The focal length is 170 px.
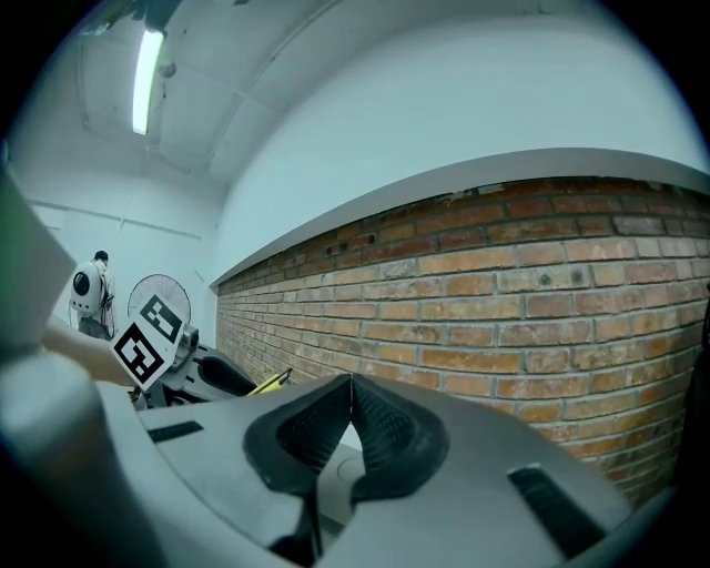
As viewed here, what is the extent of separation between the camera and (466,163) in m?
0.245

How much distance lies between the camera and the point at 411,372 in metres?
0.391

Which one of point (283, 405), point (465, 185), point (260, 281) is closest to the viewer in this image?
point (283, 405)

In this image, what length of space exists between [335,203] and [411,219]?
219mm

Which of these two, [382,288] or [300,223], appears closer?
[382,288]

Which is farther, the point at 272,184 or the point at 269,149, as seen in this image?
the point at 269,149

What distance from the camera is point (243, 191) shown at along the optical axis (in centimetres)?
128.2

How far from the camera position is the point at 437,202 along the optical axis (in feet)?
1.324

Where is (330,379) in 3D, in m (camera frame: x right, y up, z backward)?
(-0.016, -0.059, -0.098)

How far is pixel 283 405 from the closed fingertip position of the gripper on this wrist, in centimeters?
4.9

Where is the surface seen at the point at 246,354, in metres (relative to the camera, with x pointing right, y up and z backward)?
(-0.780, -0.482, -1.043)

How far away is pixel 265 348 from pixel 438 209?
1.034 m

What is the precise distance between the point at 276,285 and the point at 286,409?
890 mm

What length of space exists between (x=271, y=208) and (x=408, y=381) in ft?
2.978

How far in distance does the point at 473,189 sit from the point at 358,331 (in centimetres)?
51.5

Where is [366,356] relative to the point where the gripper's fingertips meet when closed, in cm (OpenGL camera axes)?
(4.3, -15.2, -36.9)

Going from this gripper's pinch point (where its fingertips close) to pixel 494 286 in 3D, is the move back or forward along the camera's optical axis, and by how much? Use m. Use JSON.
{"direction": "forward", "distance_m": 0.199}

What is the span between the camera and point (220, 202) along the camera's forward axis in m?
2.044

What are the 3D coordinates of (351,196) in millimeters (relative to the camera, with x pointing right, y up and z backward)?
(-9, 237, -403)

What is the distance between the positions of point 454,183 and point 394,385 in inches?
16.41

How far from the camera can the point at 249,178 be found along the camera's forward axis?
1.269 metres

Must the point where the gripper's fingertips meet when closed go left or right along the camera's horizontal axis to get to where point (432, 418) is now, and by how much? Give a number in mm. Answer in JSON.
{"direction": "right", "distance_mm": 39}

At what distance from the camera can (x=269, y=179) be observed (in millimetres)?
858

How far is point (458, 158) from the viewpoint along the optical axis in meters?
0.247

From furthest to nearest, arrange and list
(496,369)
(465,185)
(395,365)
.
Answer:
(395,365), (465,185), (496,369)

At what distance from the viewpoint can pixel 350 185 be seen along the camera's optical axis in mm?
412
